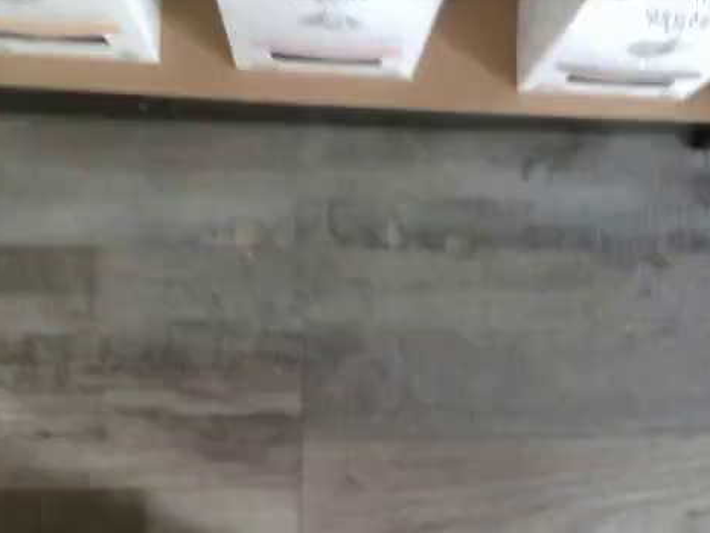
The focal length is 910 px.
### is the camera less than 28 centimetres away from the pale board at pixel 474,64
No.

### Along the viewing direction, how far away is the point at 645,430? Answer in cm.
68.6 centimetres.

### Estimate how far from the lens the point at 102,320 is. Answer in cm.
67.4 centimetres.

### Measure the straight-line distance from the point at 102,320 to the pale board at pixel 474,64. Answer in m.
0.321 metres.

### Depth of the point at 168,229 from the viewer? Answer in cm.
68.4 centimetres.

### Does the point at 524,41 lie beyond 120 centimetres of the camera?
No.

